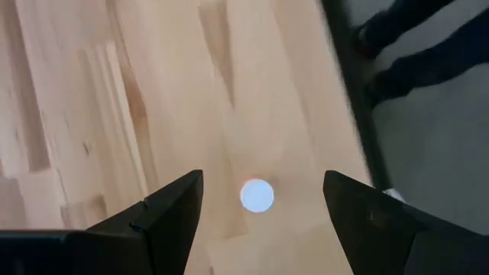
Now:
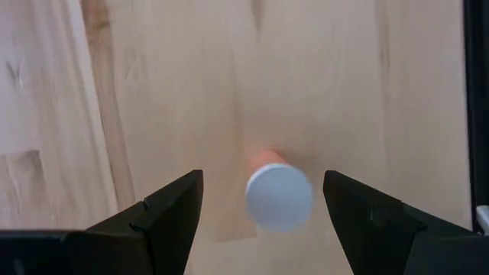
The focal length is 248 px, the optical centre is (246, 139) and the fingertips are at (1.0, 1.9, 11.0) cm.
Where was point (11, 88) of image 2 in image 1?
[86, 158]
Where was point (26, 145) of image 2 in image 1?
[94, 192]
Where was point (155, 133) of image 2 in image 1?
[178, 173]
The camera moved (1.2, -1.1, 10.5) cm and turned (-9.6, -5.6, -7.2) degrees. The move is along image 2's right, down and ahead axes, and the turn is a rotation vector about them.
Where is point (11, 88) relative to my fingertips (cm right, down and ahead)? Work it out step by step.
Match in image 1: (86, 158)
Lens distortion: small
With the camera's turn undone = (86, 158) rotated by (9.6, 5.6, 7.2) degrees = (119, 99)
Disparity in x = 119 - 11 = 108 px
Pixels from centre = 119 - 246 = -127 px
Depth = (focal length * move right - pixels from centre * move ahead) / disparity = (248 * 1.2 - (-127) * 10.5) / 108 = (297.6 - (-1333.5)) / 108 = 1631.1 / 108 = 15.1 cm
Right of the camera = (x - centre x) * depth / focal length = (11 - 246) * 15.1 / 248 = -14.3 cm
Down from the camera = (y - centre y) * depth / focal length = (88 - 139) * 15.1 / 248 = -3.1 cm
Offset = (right, down, depth) - fingertips = (-14.3, -3.1, 15.1) - (1.0, 1.9, 11.0) = (-15.3, -5.0, 4.1) cm
Between the fingers? no
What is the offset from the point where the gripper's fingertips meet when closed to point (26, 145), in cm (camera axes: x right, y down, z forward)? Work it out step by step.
Match in image 1: (94, 192)
Lens distortion: small
With the camera's turn undone = (94, 192) rotated by (9.6, 5.6, 7.2) degrees = (125, 132)
Disparity in x = 125 - 26 = 99 px
Pixels from centre = 125 - 246 = -121 px
Depth = (focal length * move right - pixels from centre * move ahead) / disparity = (248 * 1.2 - (-121) * 10.5) / 99 = (297.6 - (-1270.5)) / 99 = 1568.1 / 99 = 15.8 cm
Right of the camera ≈ -14.2 cm
Down from the camera ≈ 0.4 cm
Offset = (right, down, depth) - fingertips = (-14.2, 0.4, 15.8) - (1.0, 1.9, 11.0) = (-15.2, -1.5, 4.8) cm
Between the fingers? no
